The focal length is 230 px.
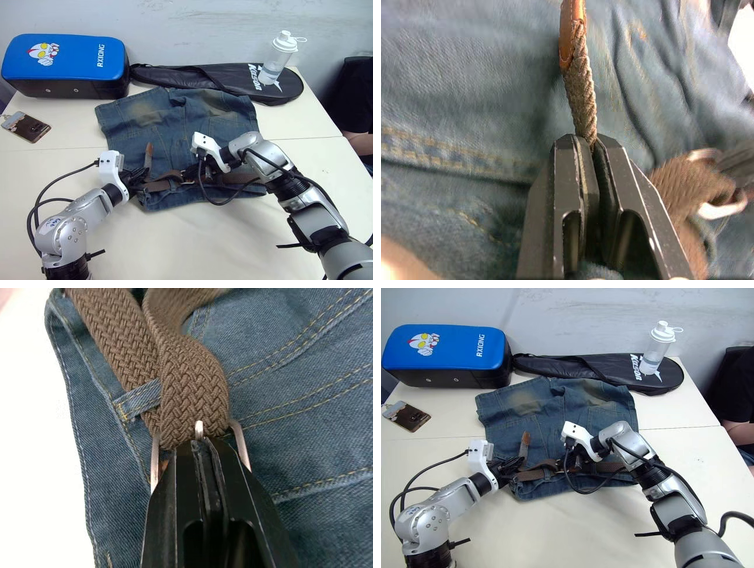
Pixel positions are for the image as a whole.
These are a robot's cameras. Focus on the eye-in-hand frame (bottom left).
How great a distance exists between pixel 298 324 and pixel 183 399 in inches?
2.82

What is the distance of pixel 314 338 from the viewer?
0.351 ft

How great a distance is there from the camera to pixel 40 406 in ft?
0.585

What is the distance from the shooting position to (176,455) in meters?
0.076

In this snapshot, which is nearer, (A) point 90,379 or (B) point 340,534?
(B) point 340,534

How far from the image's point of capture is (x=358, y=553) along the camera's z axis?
0.073 m

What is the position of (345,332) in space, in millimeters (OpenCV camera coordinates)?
(72, -42, 102)

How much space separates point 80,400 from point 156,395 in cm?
6.2

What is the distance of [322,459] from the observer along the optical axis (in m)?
0.085

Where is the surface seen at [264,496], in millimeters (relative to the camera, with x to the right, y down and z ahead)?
(21, 19, 62)

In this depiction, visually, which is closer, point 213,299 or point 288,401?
point 288,401

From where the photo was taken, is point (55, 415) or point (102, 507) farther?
point (55, 415)

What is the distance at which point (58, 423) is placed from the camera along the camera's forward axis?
16.1 centimetres

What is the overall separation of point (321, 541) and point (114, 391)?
0.116m

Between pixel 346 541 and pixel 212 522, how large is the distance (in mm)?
51

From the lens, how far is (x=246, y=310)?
0.128 metres

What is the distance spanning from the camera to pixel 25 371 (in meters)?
0.206

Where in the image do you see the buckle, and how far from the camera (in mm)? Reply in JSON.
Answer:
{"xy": [155, 463], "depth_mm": 94}
